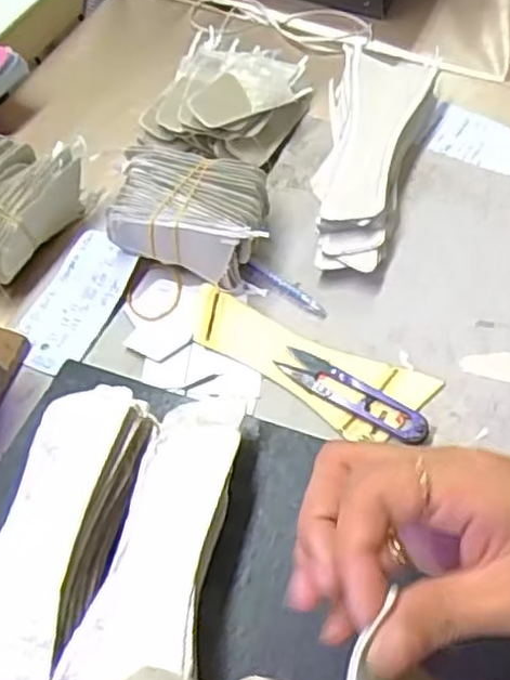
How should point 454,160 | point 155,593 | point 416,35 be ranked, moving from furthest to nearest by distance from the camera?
1. point 416,35
2. point 454,160
3. point 155,593

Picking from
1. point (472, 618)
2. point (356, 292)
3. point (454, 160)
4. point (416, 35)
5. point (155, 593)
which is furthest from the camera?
point (416, 35)

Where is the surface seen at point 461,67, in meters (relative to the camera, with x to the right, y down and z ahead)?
(0.172, -0.226, 0.591)

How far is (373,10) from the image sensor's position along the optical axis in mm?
621

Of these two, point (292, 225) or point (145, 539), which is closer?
point (145, 539)

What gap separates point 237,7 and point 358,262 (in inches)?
12.19

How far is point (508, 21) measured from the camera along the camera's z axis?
0.616 metres

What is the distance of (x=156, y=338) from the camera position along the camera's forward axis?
47.3 centimetres

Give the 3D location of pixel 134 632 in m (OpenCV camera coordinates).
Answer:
(-0.051, 0.125, 0.333)

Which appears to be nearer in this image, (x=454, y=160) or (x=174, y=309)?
(x=174, y=309)

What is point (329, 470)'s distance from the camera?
0.864 ft

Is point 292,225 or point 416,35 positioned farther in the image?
point 416,35

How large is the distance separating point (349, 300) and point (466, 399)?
3.87 inches

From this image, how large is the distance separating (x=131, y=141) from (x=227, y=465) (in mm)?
307

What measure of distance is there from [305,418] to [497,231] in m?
0.192

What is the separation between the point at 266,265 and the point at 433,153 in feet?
0.529

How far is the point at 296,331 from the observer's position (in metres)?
0.471

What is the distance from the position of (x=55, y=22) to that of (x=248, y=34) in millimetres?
175

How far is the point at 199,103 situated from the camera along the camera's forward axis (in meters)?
0.514

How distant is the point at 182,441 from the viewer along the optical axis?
380mm

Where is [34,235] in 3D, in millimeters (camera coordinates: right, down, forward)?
(-147, -71, 504)

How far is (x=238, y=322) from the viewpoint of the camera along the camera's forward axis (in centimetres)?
47.5

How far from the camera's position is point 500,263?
0.483m
